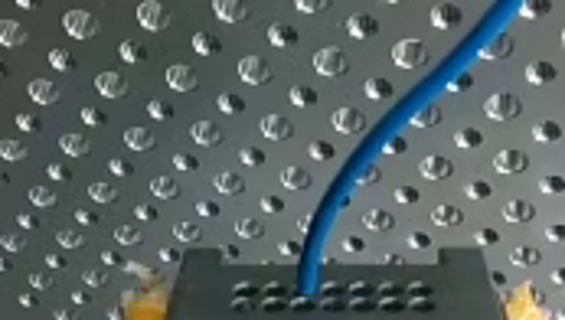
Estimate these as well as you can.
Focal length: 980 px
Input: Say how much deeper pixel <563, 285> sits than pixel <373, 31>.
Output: Roughly 61 millimetres
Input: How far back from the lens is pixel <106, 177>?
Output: Roughly 295 millimetres
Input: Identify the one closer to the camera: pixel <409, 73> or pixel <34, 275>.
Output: Pixel <409, 73>
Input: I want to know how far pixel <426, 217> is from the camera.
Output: Roughly 288 millimetres
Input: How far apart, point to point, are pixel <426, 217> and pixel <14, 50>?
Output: Roughly 124 millimetres
